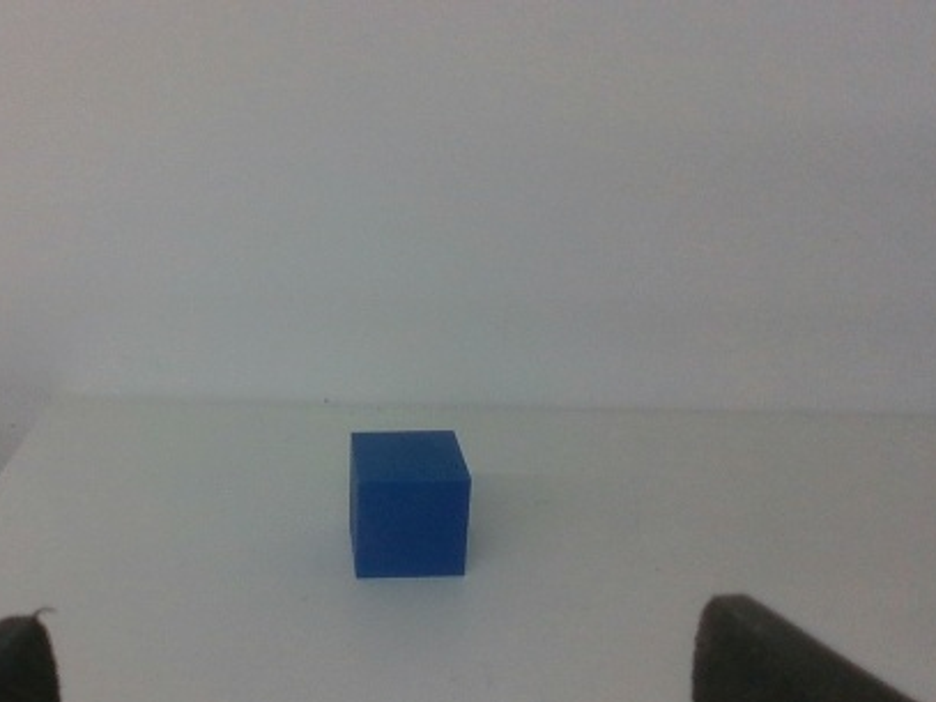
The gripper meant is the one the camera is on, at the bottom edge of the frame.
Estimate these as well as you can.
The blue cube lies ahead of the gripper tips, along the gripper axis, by 30.0 cm.
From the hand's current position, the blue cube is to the right.
